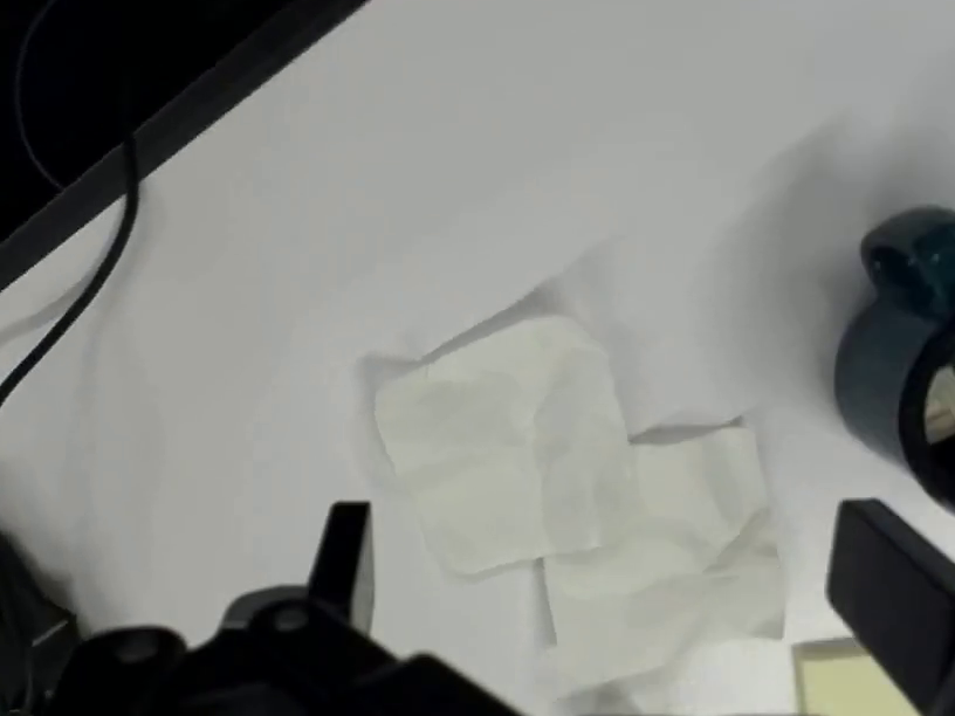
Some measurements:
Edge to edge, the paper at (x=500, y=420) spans 0.12 m.
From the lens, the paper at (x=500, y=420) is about 0.43 m away.
